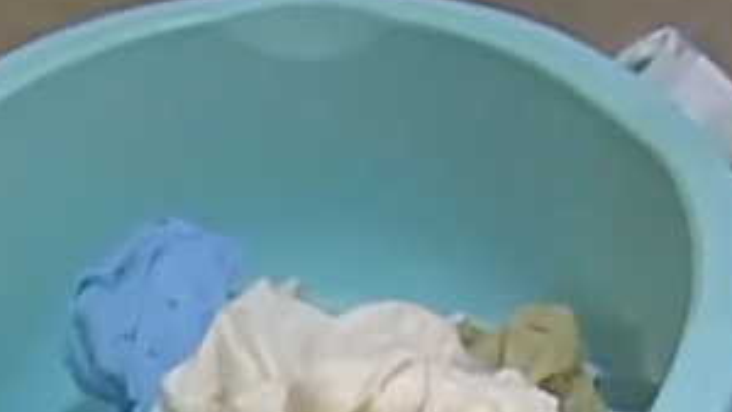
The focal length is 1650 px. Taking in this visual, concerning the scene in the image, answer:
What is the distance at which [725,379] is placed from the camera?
1.899 ft

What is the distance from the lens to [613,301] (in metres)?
0.786

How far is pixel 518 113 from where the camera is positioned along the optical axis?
0.763m

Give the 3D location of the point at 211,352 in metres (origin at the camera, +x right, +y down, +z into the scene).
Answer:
(-0.060, 0.057, 0.645)

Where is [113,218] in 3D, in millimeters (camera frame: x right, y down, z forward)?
(-118, 6, 785)

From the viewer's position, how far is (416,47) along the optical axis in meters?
0.766

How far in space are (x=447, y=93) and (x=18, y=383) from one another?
24.1 cm

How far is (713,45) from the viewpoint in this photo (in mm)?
913

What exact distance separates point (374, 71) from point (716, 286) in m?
0.241

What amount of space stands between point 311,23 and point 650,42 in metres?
0.215

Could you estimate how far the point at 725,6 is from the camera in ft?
2.912

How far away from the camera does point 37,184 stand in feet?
2.488

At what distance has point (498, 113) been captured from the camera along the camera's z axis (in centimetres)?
76.9

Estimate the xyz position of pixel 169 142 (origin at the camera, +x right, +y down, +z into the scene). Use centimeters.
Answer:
(-9.2, -3.0, 78.7)

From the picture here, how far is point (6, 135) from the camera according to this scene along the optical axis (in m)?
0.740
